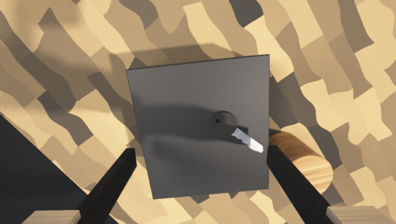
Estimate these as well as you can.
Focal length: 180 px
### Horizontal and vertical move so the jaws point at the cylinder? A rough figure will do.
Right: 9 cm, down: 2 cm.

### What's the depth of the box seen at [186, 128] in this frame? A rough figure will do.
14 cm.

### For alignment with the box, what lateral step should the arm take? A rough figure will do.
Left: 1 cm.

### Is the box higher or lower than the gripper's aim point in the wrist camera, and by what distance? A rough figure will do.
Up: 1 cm.

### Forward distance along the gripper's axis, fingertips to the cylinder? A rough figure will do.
4 cm.

